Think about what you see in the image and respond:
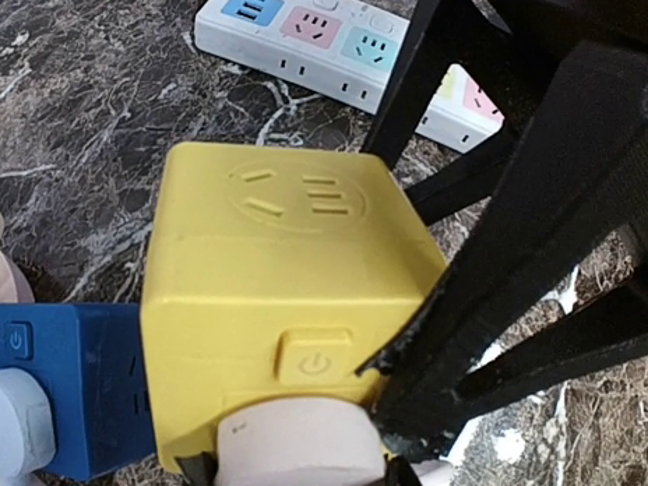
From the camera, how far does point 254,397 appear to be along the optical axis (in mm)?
85

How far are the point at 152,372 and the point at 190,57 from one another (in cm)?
27.2

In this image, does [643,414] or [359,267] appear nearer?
[359,267]

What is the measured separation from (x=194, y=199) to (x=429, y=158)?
0.771 feet

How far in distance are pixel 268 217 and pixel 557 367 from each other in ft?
0.210

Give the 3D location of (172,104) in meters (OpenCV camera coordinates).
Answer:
(-0.094, -0.086, 0.280)

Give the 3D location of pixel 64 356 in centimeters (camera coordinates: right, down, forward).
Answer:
(-8.1, 3.6, 13.3)

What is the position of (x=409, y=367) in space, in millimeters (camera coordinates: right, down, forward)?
(15, 22, 83)

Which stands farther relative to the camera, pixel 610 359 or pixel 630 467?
pixel 630 467

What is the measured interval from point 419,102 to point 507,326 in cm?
8.0

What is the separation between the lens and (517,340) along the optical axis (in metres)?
0.261

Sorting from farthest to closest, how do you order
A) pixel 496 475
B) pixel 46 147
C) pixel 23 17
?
pixel 23 17, pixel 46 147, pixel 496 475

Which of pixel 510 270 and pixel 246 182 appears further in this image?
pixel 246 182

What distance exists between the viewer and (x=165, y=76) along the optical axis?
28.8 centimetres

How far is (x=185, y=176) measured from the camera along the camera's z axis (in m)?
0.097

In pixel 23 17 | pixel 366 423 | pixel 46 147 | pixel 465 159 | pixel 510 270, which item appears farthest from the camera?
pixel 23 17

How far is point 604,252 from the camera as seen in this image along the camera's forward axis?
0.997 ft

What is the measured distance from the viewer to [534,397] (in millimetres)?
248

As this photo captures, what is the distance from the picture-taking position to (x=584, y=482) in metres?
0.232

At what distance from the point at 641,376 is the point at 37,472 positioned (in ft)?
1.186

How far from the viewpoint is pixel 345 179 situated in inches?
4.27

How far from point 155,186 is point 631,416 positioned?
32.9 centimetres

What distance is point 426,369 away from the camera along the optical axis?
0.080 meters
